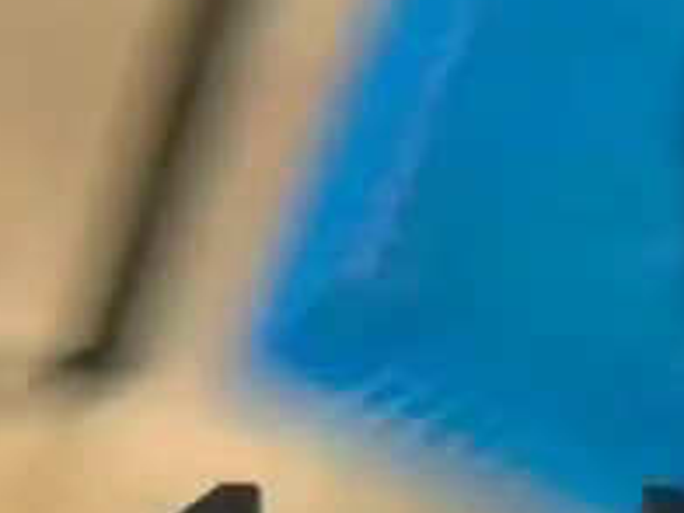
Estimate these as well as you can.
### I'd like the distance from the camera to point x=235, y=448. Measure in millimeters.
250 mm

### Depth reading at point x=504, y=22 in millimeters?
245 mm

### I want to know how far point x=368, y=5 is from the camera. Measure in millimeters.
257 mm

### Checking: how far is point x=22, y=239 from my camera right now in millimeters?
268 mm

### depth of point x=462, y=396
Measure in millimeters.
218 mm

### Work out how far point x=235, y=448 is from point x=504, y=22. Measure in millimeters.
109 mm

### need distance point x=22, y=239 to point x=368, y=5
Measure in millimeters.
97 mm

